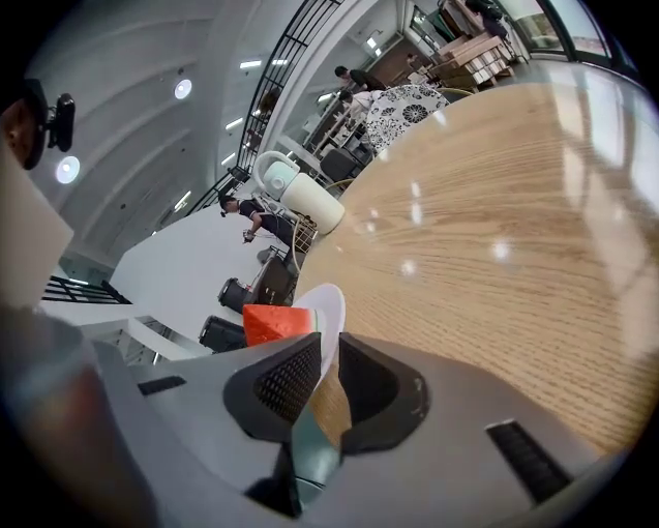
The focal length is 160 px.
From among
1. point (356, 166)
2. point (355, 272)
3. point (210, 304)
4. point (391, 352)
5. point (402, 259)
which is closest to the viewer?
point (391, 352)

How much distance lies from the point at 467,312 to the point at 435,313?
22 millimetres

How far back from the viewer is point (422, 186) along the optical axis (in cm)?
16.9

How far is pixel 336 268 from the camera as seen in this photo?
0.759 ft

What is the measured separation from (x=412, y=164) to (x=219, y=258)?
3992 millimetres

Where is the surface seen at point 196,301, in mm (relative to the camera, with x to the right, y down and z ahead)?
(-2708, 786, 2576)

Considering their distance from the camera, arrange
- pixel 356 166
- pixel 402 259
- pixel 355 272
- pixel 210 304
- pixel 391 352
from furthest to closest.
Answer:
pixel 210 304 → pixel 356 166 → pixel 355 272 → pixel 402 259 → pixel 391 352

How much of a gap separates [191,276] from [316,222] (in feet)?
12.402

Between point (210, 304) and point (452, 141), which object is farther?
point (210, 304)

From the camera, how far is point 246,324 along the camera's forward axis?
14.0cm

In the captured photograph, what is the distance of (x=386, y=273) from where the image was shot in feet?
0.494

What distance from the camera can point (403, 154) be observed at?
0.254 meters

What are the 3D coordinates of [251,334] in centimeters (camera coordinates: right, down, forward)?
(-7.7, 7.1, 14.0)

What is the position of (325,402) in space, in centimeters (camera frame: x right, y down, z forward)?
(-0.4, 12.4, 11.4)

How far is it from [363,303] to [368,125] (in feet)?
2.408

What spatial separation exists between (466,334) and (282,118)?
17.070 feet

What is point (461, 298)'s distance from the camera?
0.084 meters

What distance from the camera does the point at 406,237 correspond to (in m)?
0.153

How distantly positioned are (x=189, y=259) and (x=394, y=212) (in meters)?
4.132

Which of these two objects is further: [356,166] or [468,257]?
[356,166]

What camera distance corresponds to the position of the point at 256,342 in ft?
0.458

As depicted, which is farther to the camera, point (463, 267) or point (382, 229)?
point (382, 229)

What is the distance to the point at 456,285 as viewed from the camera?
9.1 centimetres
